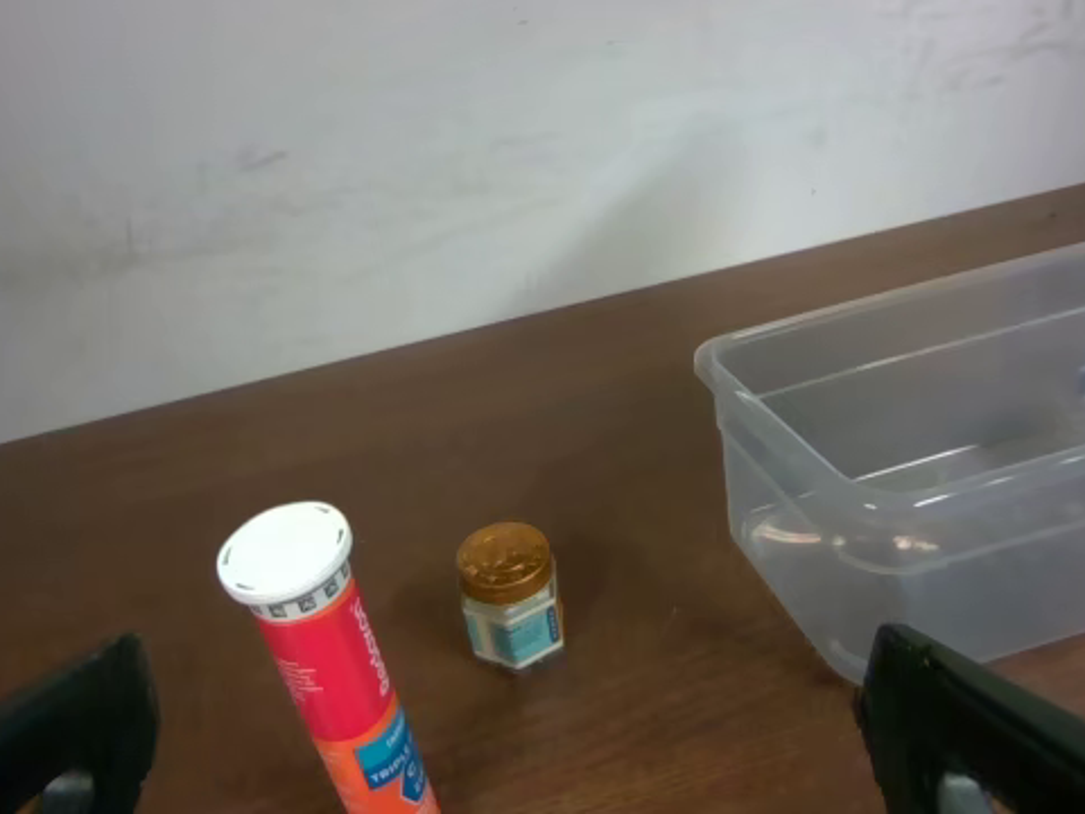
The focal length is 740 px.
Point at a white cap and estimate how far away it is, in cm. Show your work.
Location: (290, 546)
Edge pixels: (224, 582), (345, 521)
Apparent span = sqrt((345 - 224)**2 + (582 - 521)**2) = 136 px
Real span ~ 3.1 cm
Distance = focal length * real span / apparent span = 740 * 3.1 / 136 = 16.9 cm
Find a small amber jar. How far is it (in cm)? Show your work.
Location: (505, 555)
Edge pixels: (499, 523), (522, 668)
Apparent span = sqrt((522 - 499)**2 + (668 - 523)**2) = 147 px
Real span ~ 6.1 cm
Distance = focal length * real span / apparent span = 740 * 6.1 / 147 = 30.7 cm
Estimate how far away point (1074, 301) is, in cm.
33.9
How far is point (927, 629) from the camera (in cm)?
25.0
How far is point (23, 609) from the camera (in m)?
0.40
